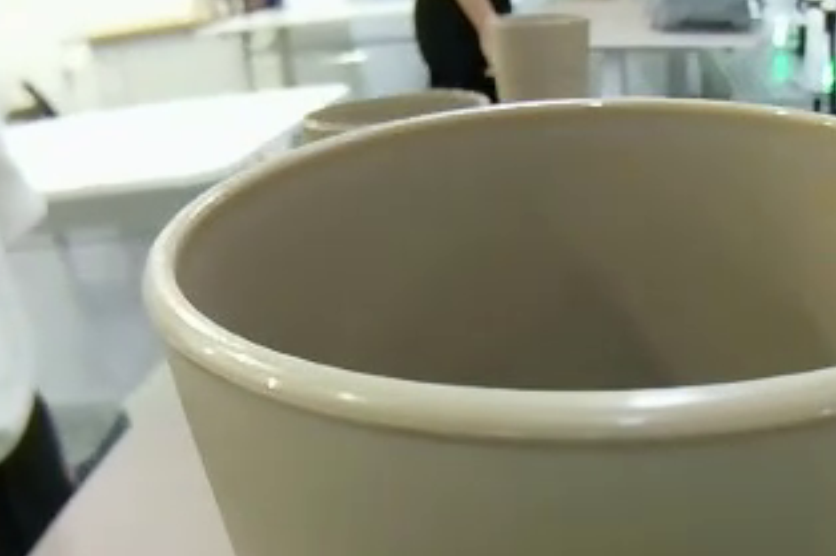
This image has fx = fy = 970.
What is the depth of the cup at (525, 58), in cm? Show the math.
Physical size: about 8.2 cm
Edges: (491, 58), (589, 58)
Size in the image = 589 - 491 = 98 px
Distance = focal length * physical size / size in the image = 970 * 8.2 / 98 = 81.2 cm
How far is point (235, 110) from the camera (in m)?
1.435
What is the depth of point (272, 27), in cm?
333.8
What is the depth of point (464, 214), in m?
0.113
